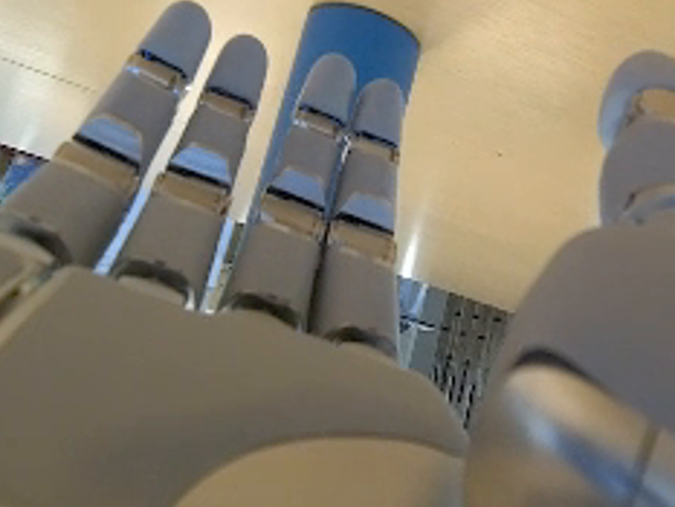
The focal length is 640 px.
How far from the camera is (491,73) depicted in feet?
1.174

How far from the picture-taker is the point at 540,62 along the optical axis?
1.064 feet

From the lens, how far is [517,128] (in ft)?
1.431

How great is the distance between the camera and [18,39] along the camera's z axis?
1.950 feet

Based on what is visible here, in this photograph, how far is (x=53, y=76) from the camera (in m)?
0.709

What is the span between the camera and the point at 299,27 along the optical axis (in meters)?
0.380

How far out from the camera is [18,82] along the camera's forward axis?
78.3 centimetres

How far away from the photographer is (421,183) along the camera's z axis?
2.307ft

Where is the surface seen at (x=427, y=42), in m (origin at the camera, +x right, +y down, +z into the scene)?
(0.050, -0.109, 0.340)

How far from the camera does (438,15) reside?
0.310 metres
